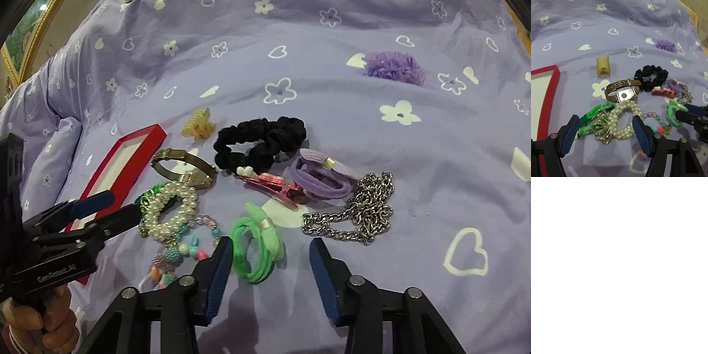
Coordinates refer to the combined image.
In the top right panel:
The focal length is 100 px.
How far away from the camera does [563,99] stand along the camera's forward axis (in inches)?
6.45

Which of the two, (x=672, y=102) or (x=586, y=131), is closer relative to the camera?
(x=586, y=131)

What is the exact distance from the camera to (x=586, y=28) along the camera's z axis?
0.300 metres

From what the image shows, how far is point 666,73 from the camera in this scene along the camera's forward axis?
0.196 metres

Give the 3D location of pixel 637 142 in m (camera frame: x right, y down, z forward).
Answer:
(0.031, 0.082, 0.131)

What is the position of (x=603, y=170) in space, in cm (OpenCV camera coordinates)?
(-1.7, 11.5, 9.9)

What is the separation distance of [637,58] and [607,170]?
0.252 m

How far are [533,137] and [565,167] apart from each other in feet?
0.281

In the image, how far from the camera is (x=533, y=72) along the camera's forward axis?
0.179m

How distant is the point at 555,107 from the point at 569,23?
1.084 feet

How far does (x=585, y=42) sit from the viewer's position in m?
0.265

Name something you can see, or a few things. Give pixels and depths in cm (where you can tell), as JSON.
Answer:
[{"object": "pearl bracelet", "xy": [622, 118]}, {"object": "purple flowered bedspread", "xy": [594, 27], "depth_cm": 30.9}]

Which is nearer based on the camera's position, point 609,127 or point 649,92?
point 609,127

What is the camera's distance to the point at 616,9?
0.319 meters

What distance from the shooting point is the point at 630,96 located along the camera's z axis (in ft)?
0.570

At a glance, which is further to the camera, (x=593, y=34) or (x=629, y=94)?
(x=593, y=34)

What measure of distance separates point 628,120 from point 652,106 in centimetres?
5.5

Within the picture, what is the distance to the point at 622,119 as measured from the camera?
153 millimetres
